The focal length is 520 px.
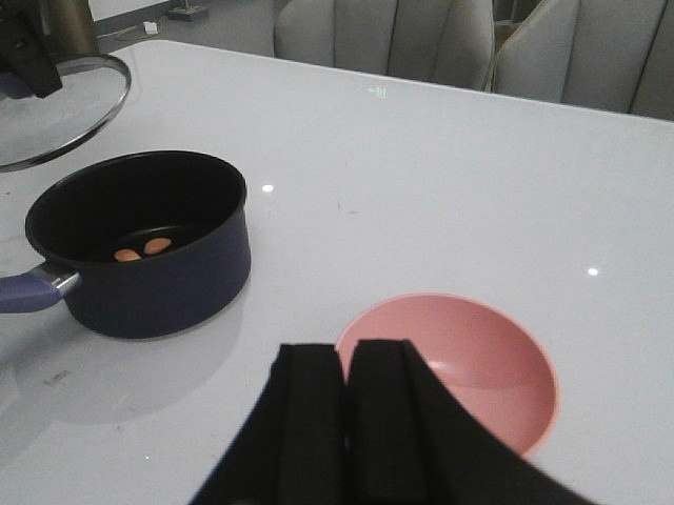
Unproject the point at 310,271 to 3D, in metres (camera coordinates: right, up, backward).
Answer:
(-0.022, -0.030, -0.482)

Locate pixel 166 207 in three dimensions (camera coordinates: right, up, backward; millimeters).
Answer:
(-167, 32, -520)

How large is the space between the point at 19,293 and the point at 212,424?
0.504 ft

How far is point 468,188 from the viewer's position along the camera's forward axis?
59.1 cm

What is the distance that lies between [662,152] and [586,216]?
0.647ft

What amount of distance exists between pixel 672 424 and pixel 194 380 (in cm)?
33.0

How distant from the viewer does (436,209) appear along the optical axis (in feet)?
1.837

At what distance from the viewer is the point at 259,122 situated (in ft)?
2.466

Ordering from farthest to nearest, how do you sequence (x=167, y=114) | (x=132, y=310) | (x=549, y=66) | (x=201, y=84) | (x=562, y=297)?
(x=549, y=66) → (x=201, y=84) → (x=167, y=114) → (x=562, y=297) → (x=132, y=310)

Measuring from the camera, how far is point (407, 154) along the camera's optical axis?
0.663 meters

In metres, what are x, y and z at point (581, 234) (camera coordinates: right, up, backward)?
(0.246, 0.006, -0.519)

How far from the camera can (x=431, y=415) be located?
0.266 feet

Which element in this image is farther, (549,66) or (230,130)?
(549,66)

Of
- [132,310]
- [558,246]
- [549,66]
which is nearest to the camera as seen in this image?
[132,310]

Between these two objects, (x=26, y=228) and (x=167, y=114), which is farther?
(x=167, y=114)

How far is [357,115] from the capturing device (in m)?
0.762

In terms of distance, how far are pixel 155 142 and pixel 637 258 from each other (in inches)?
23.19

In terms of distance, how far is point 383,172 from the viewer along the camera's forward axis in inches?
24.70

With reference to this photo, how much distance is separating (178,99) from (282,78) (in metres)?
0.181

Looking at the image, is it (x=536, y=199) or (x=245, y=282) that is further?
(x=536, y=199)

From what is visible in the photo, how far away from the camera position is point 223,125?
2.455 feet

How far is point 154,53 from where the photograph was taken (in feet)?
3.350

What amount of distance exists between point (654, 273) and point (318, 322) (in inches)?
12.01
